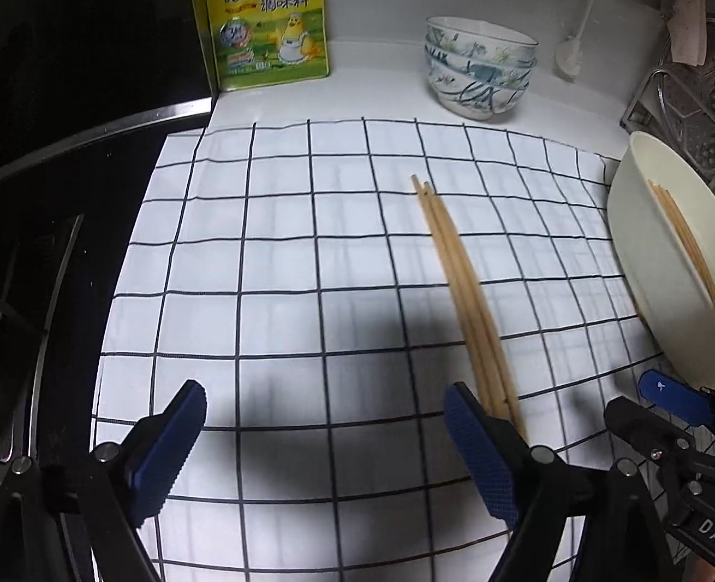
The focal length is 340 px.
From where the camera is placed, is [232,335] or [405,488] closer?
[405,488]

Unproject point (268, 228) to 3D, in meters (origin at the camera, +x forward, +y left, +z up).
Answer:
(0.211, 0.058, 0.041)

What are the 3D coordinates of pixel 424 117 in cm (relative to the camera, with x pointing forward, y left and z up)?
(30.4, -7.2, 17.6)

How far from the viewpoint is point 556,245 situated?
235 millimetres

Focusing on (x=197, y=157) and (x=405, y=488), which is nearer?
(x=405, y=488)

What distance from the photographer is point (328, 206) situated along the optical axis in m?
0.225

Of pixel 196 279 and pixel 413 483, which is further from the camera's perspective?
pixel 196 279

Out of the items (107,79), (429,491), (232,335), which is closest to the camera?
(429,491)

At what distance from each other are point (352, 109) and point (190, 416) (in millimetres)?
305

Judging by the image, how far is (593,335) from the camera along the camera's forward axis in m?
0.200

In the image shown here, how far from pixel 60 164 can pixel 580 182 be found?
57.1 centimetres

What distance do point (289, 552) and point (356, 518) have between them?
1.48 inches

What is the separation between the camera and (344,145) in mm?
250

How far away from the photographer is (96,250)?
196 millimetres

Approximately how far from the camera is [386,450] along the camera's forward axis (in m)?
0.156

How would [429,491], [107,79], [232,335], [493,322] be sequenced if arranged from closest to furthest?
[429,491], [232,335], [493,322], [107,79]

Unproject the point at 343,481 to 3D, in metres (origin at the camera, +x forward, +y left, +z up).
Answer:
(0.146, 0.005, -0.094)

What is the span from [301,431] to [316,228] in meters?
0.127

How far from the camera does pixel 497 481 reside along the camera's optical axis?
0.070m

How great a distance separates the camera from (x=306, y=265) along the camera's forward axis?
7.93 inches

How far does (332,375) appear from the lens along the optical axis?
172 mm

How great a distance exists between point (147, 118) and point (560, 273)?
41.7 cm

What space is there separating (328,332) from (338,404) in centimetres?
4.0
